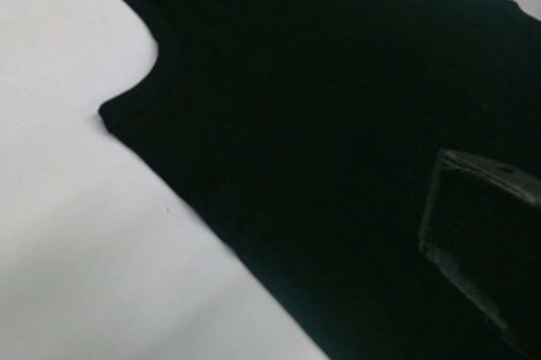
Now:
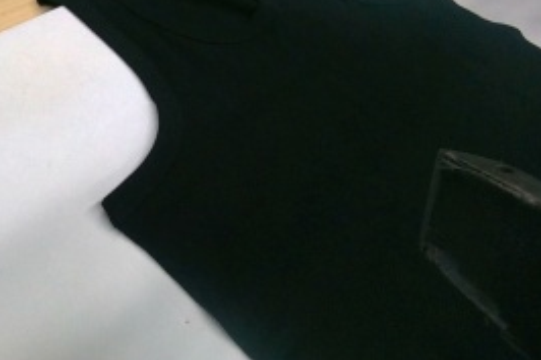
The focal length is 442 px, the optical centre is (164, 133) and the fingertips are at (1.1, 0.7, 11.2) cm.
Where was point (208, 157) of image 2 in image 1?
[201, 84]
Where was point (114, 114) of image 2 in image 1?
[119, 46]
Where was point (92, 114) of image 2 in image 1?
[99, 45]
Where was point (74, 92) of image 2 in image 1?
[84, 28]
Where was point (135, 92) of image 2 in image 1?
[139, 31]
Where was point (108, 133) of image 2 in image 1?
[112, 59]
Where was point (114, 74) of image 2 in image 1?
[122, 16]
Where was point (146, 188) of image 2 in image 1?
[140, 104]
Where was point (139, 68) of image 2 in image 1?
[145, 13]
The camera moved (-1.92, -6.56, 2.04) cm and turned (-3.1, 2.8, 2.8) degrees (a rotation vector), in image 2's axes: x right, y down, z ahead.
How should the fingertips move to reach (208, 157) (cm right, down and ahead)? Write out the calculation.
Same point in image 1: (201, 84)
Lens distortion: small
Corrected for the turn = (201, 84) rotated by (3.1, -2.8, -2.8) degrees = (176, 59)
Shift in y = 59 − 157 = -98 px
Pixels from centre = 59 − 133 = -74 px
Depth = (focal length × move down − pixels from centre × move ahead) / shift = (442 × (-6.56) − (-74) × 2.04) / (-98) = (-2899.52 − (-150.96)) / (-98) = -2748.56 / (-98) = 28.0 cm
Right of the camera = (x − centre x) × depth / focal length = (208 − 164) × 28.0 / 442 = 2.8 cm
Down from the camera = (y − centre y) × depth / focal length = (157 − 133) × 28.0 / 442 = 1.5 cm
From the fingertips = (right, down, depth) − fingertips = (2.8, 1.5, 28.0) − (1.1, 0.7, 11.2) = (1.7, 0.8, 16.8) cm
Between the fingers? no
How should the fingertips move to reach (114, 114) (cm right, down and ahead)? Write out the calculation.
Same point in image 1: (119, 46)
Lens distortion: small
Corrected for the turn = (119, 46) rotated by (3.1, -2.8, -2.8) degrees = (91, 23)
Shift in y = 23 − 114 = -91 px
Pixels from centre = 23 − 133 = -110 px
Depth = (focal length × move down − pixels from centre × move ahead) / shift = (442 × (-6.56) − (-110) × 2.04) / (-91) = (-2899.52 − (-224.4)) / (-91) = -2675.12 / (-91) = 29.4 cm
Right of the camera = (x − centre x) × depth / focal length = (114 − 164) × 29.4 / 442 = -3.3 cm
Down from the camera = (y − centre y) × depth / focal length = (114 − 133) × 29.4 / 442 = -1.3 cm
From the fingertips = (right, down, depth) − fingertips = (-3.3, -1.3, 29.4) − (1.1, 0.7, 11.2) = (-4.4, -2.0, 18.2) cm
Between the fingers? no
